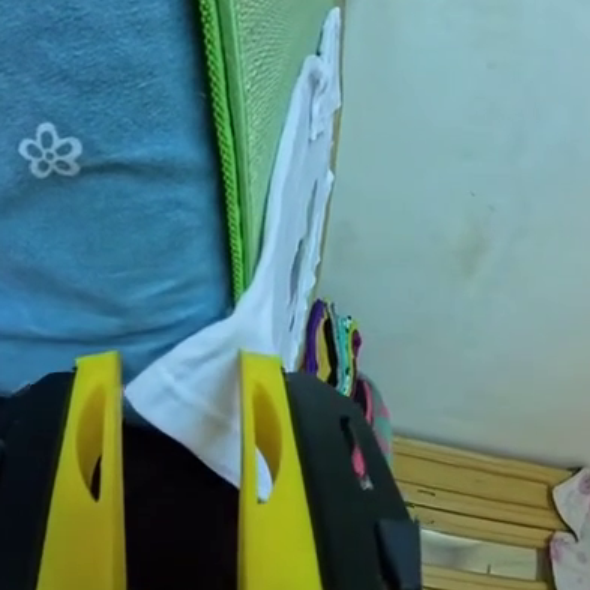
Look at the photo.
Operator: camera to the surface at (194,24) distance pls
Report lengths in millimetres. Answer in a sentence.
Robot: From where the picture was taken, the surface at (194,24) is about 115 millimetres away.
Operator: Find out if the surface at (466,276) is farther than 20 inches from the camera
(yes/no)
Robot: Yes.
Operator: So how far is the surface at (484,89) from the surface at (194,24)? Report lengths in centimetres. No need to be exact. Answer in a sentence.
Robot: From the surface at (484,89) to the surface at (194,24) it is 107 centimetres.
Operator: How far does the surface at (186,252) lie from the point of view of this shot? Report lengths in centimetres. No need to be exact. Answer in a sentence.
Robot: The distance from the camera to the surface at (186,252) is 17 centimetres.
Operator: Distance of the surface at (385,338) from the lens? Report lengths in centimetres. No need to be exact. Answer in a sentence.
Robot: The depth of the surface at (385,338) is 159 centimetres.
